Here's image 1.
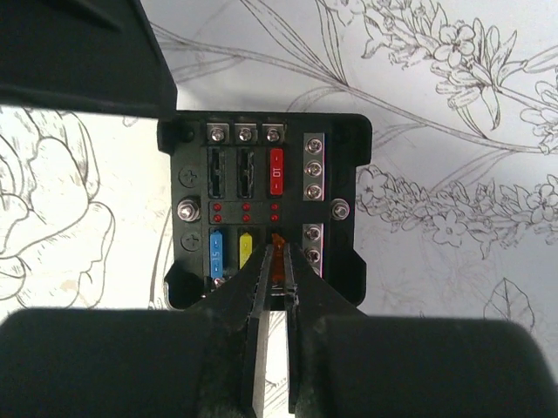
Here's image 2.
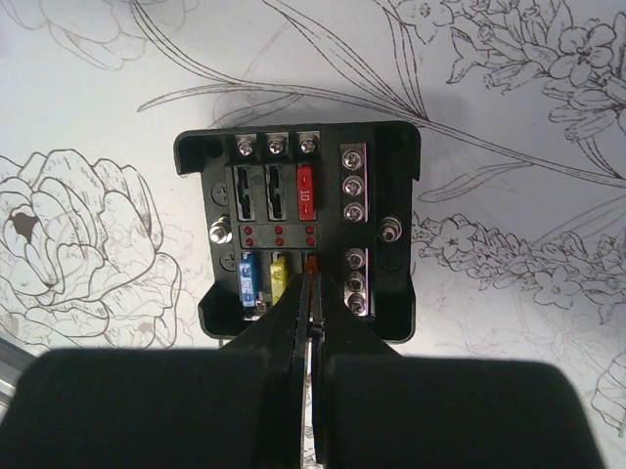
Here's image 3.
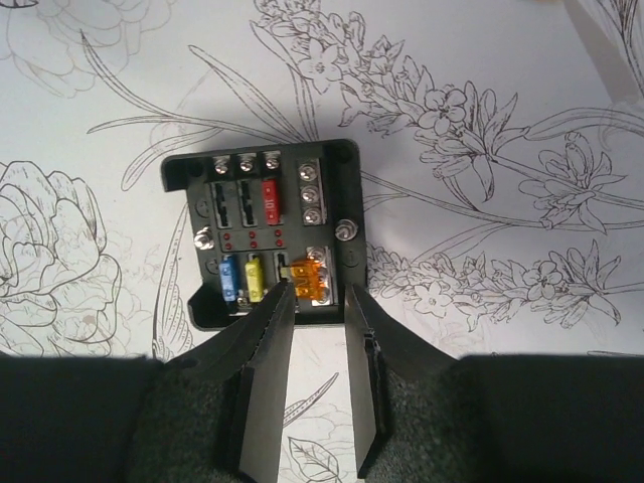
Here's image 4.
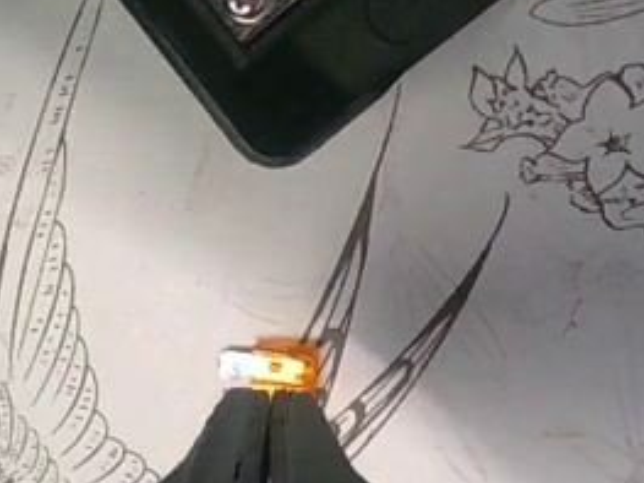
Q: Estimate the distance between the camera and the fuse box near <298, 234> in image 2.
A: 6.0in
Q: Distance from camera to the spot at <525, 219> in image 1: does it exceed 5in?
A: Yes
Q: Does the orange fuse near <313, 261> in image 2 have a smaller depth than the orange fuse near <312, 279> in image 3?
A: Yes
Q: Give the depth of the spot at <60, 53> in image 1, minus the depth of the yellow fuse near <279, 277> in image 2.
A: -3.0in
